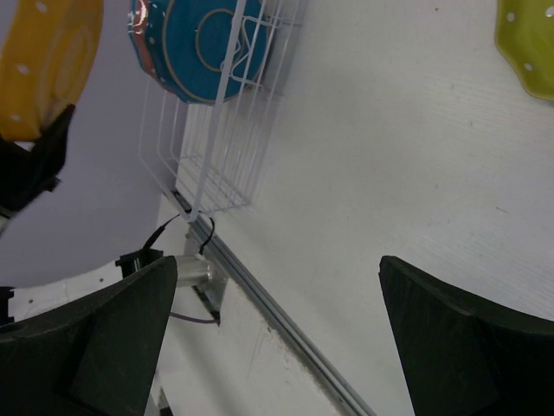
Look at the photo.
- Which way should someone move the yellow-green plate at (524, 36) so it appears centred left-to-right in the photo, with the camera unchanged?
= left
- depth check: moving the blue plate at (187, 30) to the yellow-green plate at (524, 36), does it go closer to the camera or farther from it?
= closer
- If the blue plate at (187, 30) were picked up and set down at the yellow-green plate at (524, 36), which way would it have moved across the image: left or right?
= right
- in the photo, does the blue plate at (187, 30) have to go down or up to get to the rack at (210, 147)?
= down
